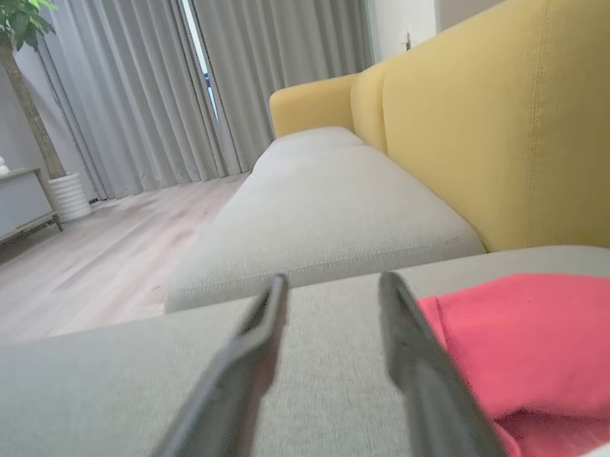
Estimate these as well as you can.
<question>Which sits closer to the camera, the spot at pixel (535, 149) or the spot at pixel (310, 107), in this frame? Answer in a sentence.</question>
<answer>That would be the spot at pixel (535, 149).</answer>
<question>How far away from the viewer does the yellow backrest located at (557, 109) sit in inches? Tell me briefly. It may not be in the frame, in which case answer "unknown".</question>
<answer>Depth: 17.7 inches.</answer>
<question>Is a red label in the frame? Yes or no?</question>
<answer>No.</answer>
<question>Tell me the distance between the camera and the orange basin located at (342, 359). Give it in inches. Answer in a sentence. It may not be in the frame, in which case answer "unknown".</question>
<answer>unknown</answer>
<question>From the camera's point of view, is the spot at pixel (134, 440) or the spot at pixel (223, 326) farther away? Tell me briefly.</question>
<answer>Farther: the spot at pixel (223, 326)</answer>
